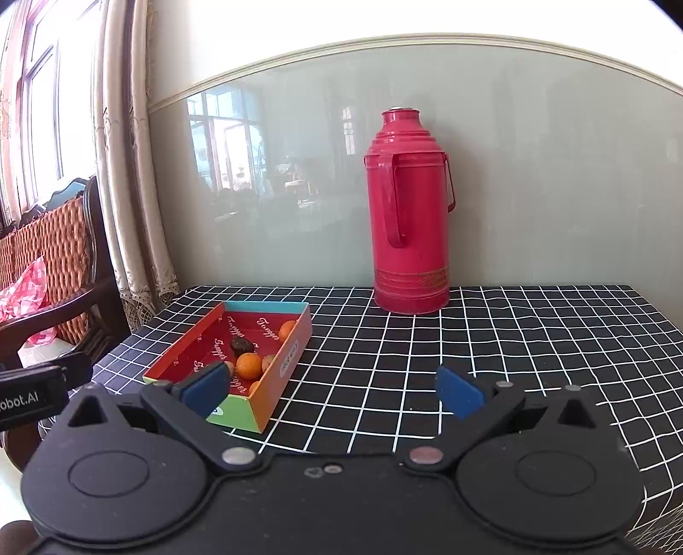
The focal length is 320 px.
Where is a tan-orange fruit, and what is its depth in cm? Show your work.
Position in the image: (247, 366)
Edge pixels: (248, 352), (248, 379)
Size in pixels = 379 - 352 = 27 px
Actual size ~ 3.7 cm
Depth = focal length * actual size / size in pixels = 320 * 3.7 / 27 = 43.9 cm
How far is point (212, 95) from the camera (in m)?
0.638
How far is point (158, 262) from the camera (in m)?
0.744
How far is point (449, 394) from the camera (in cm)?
11.1
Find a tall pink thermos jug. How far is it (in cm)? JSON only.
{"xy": [406, 166], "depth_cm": 45.6}
